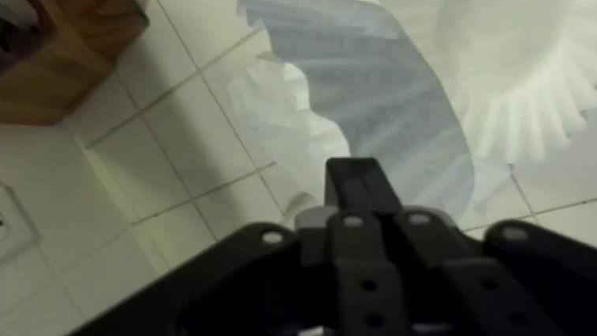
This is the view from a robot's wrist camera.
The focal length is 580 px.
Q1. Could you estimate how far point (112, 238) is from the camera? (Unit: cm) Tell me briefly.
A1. Somewhere near 70.4 centimeters.

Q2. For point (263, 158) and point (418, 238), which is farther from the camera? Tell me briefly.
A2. Point (263, 158) is deeper.

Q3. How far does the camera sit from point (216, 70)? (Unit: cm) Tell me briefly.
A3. It's roughly 53.6 centimeters from the lens.

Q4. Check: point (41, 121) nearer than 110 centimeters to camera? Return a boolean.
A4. true

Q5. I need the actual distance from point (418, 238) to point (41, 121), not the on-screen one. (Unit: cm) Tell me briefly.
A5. About 60.6 centimeters.

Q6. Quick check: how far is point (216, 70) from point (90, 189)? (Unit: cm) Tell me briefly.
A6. About 26.9 centimeters, straight-line.

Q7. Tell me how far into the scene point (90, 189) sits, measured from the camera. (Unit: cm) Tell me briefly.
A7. It's roughly 69.9 centimeters from the lens.

